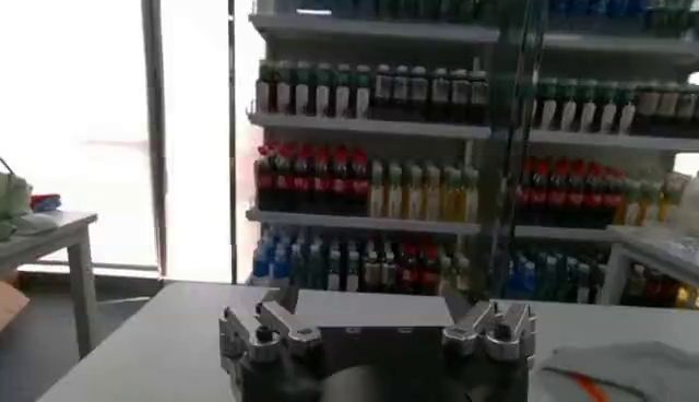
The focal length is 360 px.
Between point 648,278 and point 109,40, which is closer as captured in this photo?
point 648,278

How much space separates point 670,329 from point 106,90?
2.43 metres

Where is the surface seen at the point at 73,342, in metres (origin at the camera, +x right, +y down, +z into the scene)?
(-1.285, 0.635, 1.658)

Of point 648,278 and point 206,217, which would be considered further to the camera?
point 206,217

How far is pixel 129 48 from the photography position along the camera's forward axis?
1890 mm

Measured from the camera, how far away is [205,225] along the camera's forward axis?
2092 mm

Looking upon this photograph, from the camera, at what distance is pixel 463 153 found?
1.69 meters

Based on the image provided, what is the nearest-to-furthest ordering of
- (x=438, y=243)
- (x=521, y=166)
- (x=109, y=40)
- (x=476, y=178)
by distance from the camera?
(x=521, y=166), (x=476, y=178), (x=438, y=243), (x=109, y=40)

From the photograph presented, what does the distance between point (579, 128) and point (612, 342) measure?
3.534 feet

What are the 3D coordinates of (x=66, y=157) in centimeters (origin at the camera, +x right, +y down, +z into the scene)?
(-161.3, -27.0, 202.5)

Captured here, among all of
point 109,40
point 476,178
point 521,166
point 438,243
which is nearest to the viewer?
point 521,166

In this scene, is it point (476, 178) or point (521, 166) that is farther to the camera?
point (476, 178)

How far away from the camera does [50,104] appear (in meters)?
1.96

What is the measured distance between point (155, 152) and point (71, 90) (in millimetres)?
569

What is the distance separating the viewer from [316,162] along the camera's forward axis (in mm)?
1358

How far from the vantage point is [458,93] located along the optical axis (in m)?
1.32

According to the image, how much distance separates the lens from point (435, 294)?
4.725 ft

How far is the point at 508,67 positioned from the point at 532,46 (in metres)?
0.09

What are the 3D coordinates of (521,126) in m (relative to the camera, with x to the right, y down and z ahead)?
(0.566, -0.263, 1.188)

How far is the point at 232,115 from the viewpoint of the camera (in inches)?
47.24

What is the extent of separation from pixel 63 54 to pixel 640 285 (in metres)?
2.92

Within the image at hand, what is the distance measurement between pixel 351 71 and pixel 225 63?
913 millimetres

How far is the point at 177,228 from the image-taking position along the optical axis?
2098mm
